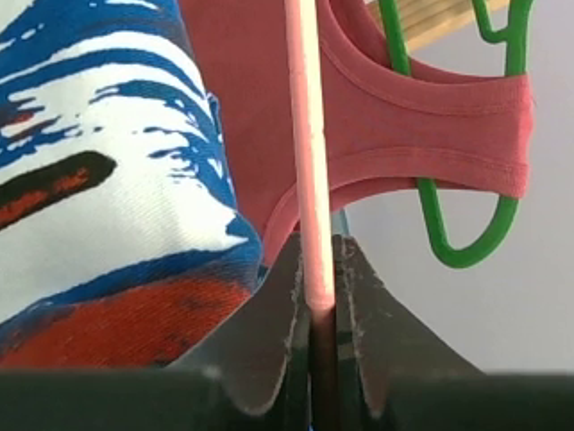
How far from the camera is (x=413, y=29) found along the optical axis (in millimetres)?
475

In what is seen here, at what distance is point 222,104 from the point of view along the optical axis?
55.3 centimetres

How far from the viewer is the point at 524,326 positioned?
775 millimetres

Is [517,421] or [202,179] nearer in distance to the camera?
[517,421]

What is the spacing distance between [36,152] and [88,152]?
1.6 centimetres

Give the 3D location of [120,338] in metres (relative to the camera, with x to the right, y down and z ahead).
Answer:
(-0.036, 0.027, 0.158)

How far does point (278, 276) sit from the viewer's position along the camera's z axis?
4.64 inches

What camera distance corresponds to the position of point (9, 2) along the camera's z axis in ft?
0.636

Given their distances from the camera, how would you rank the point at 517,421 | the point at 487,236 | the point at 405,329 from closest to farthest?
the point at 517,421
the point at 405,329
the point at 487,236

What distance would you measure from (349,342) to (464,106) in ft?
1.158

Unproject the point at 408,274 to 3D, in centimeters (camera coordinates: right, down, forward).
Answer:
(15.5, 7.4, 88.4)

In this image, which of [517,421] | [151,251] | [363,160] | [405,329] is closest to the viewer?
[517,421]

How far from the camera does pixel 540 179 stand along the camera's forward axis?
0.787m

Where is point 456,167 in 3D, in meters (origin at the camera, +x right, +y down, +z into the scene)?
(0.105, -0.030, 0.425)

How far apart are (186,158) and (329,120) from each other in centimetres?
31.8

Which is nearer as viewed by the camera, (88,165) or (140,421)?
(140,421)

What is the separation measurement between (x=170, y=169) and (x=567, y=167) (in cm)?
69.3

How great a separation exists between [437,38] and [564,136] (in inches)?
14.27

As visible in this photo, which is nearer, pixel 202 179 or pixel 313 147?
pixel 313 147

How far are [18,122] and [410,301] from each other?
2.429 feet

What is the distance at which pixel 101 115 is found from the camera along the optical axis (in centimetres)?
17.3

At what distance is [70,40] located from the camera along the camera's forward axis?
183 millimetres

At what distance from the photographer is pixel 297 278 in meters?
0.116
